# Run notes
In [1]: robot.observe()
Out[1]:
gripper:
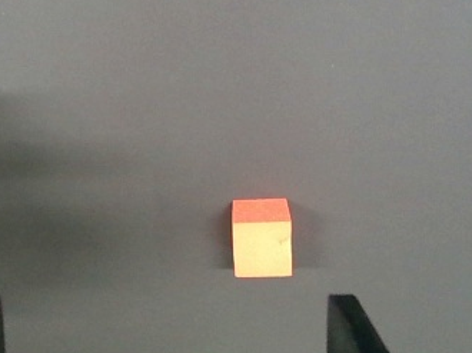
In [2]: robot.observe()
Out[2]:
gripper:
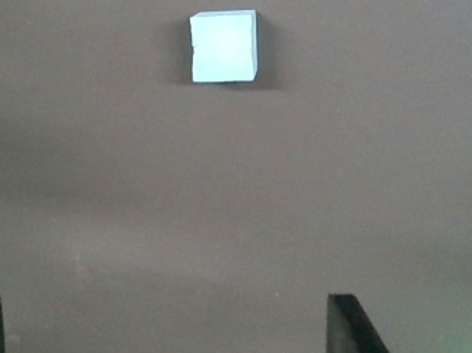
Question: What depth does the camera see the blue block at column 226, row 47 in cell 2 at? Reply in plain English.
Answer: The camera is separated from the blue block at column 226, row 47 in cell 2 by 524 mm.

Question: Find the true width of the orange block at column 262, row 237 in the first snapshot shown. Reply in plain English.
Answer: From the image, the width of the orange block at column 262, row 237 in the first snapshot shown is estimated at 61 mm.

